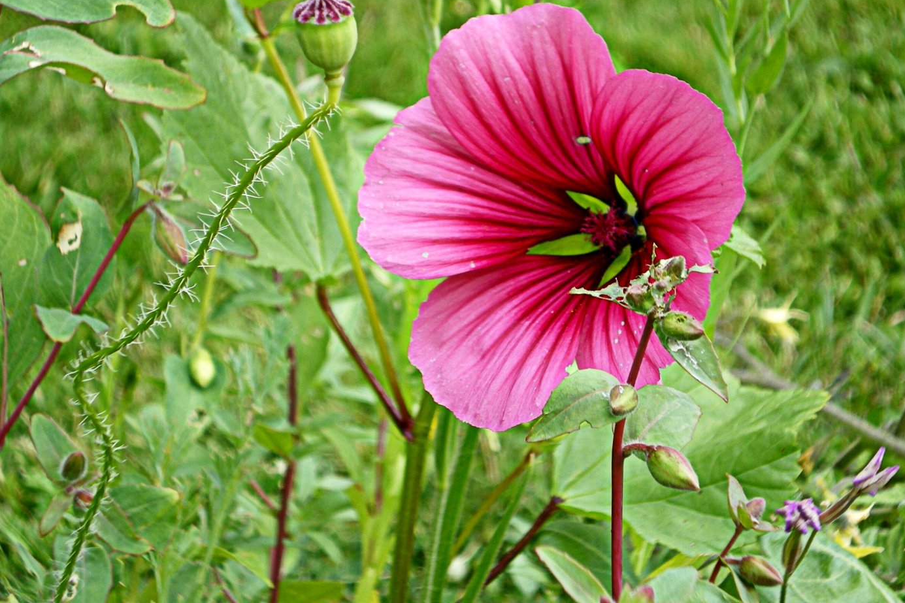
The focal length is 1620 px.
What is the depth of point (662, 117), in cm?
32.7
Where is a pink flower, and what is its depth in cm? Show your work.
Pixel: (517, 202)
Opposite edges: (457, 415), (604, 45)
Apparent size = √((604 - 457)² + (415 - 45)²) = 398 px
Actual size ≈ 8.5 cm
Distance = focal length · actual size / apparent size = 1620 · 8.5 / 398 = 34.6 cm
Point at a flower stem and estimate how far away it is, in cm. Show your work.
Pixel: (337, 210)
Opposite edges: (255, 10), (409, 411)
Apparent size = √((409 - 255)² + (411 - 10)²) = 430 px
Actual size ≈ 10.4 cm
Distance = focal length · actual size / apparent size = 1620 · 10.4 / 430 = 39.2 cm
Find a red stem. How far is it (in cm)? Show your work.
Pixel: (366, 370)
Opposite edges: (316, 287), (412, 441)
Apparent size = √((412 - 316)² + (441 - 287)²) = 181 px
Actual size ≈ 4.4 cm
Distance = focal length · actual size / apparent size = 1620 · 4.4 / 181 = 39.4 cm
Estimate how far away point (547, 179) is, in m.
0.36
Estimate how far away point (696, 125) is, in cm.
32.3
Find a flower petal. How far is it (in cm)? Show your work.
Pixel: (447, 205)
Opposite edges: (364, 182), (575, 230)
Apparent size = √((575 - 364)² + (230 - 182)²) = 216 px
Actual size ≈ 4.7 cm
Distance = focal length · actual size / apparent size = 1620 · 4.7 / 216 = 35.2 cm
